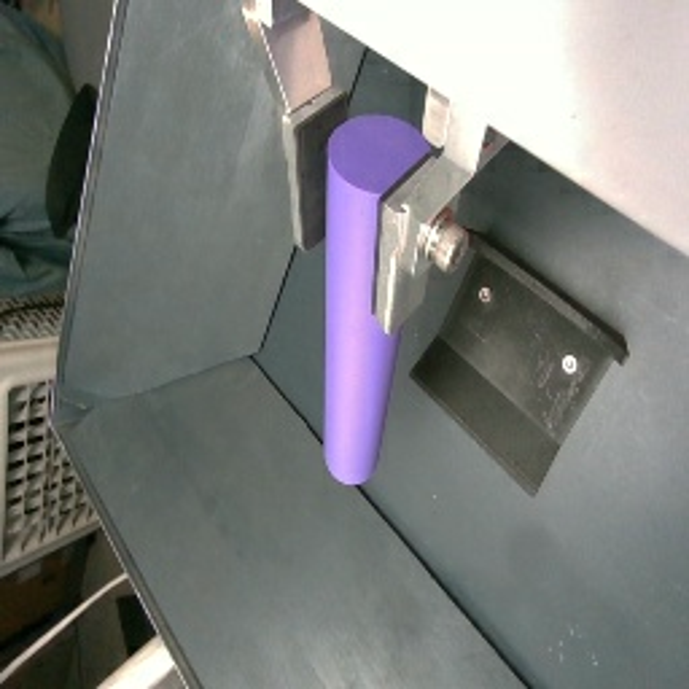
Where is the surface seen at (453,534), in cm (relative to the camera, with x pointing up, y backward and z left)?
(-13.4, -39.3, -11.0)

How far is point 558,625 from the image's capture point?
0.348 m

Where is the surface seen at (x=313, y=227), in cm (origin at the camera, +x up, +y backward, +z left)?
(3.2, -15.3, 0.8)

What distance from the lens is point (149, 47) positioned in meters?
0.376

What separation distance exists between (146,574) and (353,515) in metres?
0.216

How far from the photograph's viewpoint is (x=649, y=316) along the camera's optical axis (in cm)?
29.8

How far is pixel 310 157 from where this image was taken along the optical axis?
0.448 feet

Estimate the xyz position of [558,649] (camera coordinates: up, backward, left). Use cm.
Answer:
(-19.3, -35.0, -18.7)

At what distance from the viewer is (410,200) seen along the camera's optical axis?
0.352 feet

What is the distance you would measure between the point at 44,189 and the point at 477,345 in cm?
90.1

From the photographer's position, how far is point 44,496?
1.017 metres

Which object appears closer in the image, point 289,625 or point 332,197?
point 332,197

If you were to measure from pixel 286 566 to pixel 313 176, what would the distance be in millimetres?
346

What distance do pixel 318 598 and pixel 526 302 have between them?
0.276m

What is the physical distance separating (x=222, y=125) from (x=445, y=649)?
42.2cm

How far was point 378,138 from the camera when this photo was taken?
0.134 m

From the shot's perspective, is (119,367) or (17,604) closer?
(119,367)

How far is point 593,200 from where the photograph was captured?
1.023ft

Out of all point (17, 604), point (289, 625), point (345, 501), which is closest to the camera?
point (289, 625)

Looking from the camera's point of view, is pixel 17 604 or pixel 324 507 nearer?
pixel 324 507

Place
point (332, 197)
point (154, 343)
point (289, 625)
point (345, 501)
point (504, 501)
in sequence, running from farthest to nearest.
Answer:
point (154, 343), point (345, 501), point (289, 625), point (504, 501), point (332, 197)

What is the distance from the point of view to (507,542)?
1.202 ft
